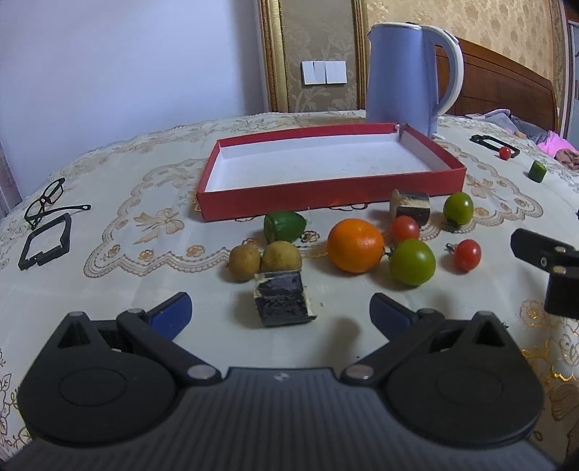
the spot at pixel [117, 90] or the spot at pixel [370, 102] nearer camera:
the spot at pixel [370, 102]
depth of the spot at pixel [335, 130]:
41.6 centimetres
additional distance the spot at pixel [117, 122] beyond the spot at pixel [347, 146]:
42.5 centimetres
